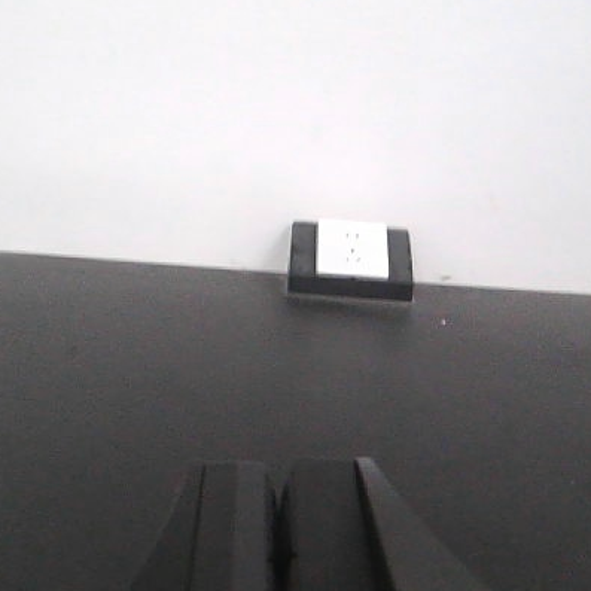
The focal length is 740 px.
In this image, is the wall socket at <350, 247> narrower than 120 millimetres? Reply YES or NO.
YES
If I'm looking through this camera, how far away is the wall socket at <350, 247> (mm)?
~865 millimetres
